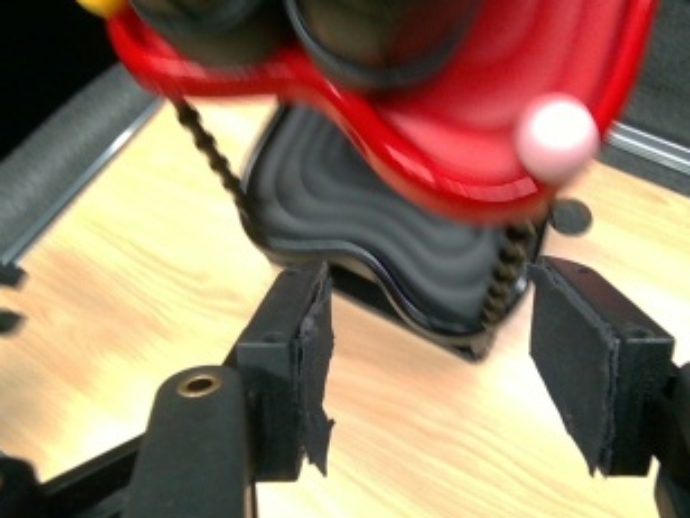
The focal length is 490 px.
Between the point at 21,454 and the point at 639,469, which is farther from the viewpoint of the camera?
the point at 21,454

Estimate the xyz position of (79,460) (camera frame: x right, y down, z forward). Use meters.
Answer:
(-0.262, 0.200, 0.509)

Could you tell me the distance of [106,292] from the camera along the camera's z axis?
0.58m

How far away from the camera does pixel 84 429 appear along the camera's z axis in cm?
52.0

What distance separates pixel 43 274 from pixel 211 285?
20.9 cm

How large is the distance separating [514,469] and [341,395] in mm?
177

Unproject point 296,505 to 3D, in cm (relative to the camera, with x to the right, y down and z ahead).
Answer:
(-4.3, 22.7, 45.3)

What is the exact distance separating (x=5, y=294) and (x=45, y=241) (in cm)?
7.4

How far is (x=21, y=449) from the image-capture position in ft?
1.72

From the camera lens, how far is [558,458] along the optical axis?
429 mm

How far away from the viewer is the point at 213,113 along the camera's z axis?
655 millimetres

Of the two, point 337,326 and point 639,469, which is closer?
point 639,469

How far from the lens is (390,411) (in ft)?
1.55

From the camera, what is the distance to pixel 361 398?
48.2 cm

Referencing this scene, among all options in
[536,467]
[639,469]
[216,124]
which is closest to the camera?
[639,469]

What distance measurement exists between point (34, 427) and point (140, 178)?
11.86 inches

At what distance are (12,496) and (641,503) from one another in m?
0.49

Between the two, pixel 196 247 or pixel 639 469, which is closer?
pixel 639 469

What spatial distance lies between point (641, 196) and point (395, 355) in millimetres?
323

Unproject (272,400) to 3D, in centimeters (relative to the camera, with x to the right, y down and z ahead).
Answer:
(-1.0, 2.0, 7.1)

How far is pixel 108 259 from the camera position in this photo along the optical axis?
1.966ft

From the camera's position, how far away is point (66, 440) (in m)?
0.52

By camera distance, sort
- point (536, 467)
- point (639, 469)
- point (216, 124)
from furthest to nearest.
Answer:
point (216, 124) > point (536, 467) > point (639, 469)
